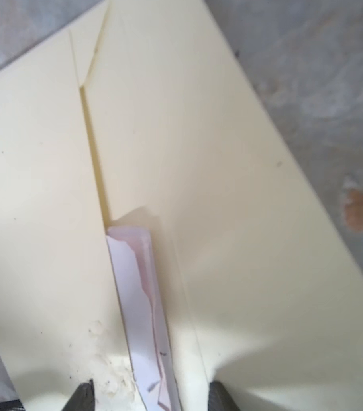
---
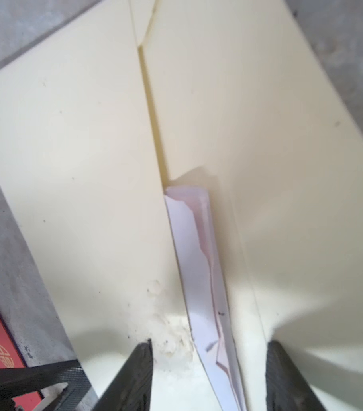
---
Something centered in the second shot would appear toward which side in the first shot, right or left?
left
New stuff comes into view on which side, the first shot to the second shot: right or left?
left
